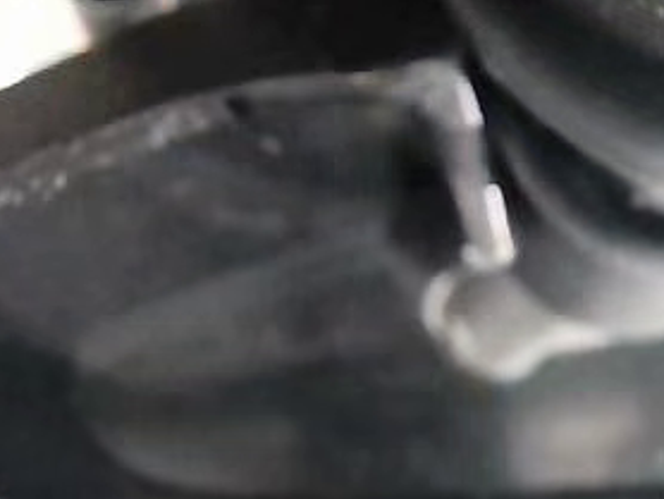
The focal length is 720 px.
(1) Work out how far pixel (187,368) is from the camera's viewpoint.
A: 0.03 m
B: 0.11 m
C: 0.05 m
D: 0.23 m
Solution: B
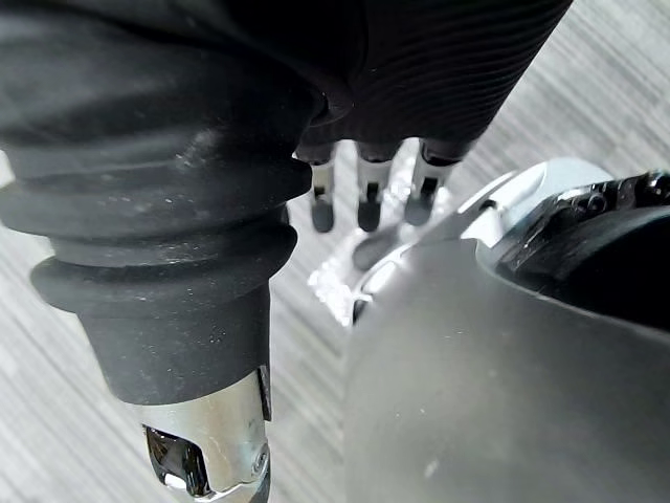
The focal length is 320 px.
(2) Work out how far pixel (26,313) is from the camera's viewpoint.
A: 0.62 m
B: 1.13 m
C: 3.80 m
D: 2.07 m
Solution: A
